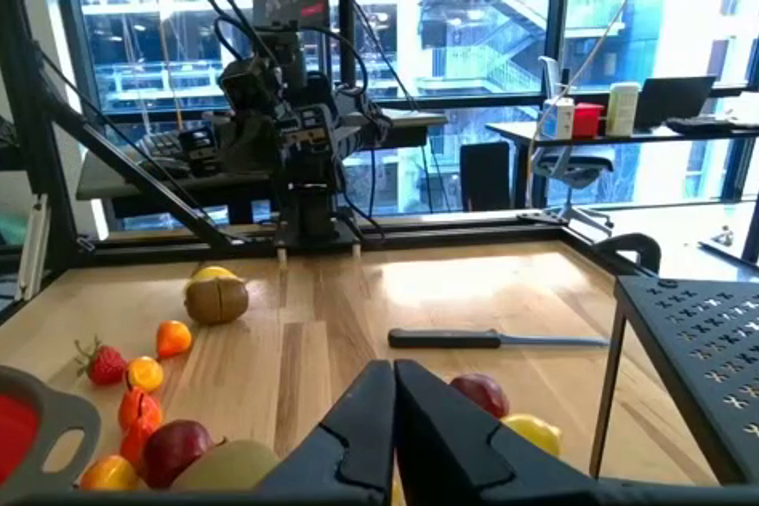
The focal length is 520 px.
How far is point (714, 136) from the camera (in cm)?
231.4
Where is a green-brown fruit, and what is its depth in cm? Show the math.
Position in the image: (216, 295)
Endpoints: (187, 306), (247, 296)
Apparent span = √((247 − 187)² + (306 − 296)²) = 61 px
Real span ≈ 6.3 cm
Depth = focal length × real span ÷ apparent span = 520 × 6.3 ÷ 61 = 53.7 cm
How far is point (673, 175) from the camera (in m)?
3.738
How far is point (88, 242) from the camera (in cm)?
75.9
